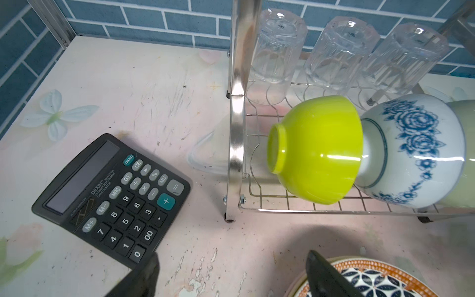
Query: To fix the centring error on the black calculator, should the camera be rotated left or right?
a) left
b) right
Result: a
Query: If a vertical line through the gripper splits the frame and I delete the piece lacking the black calculator, is it the right or left piece that gets deleted?
a) left
b) right
Result: b
Query: A hand reaching in from which edge of the photo is more likely to knock the lime bowl at <318, 149>, left or right?
a) right
b) left
Result: a
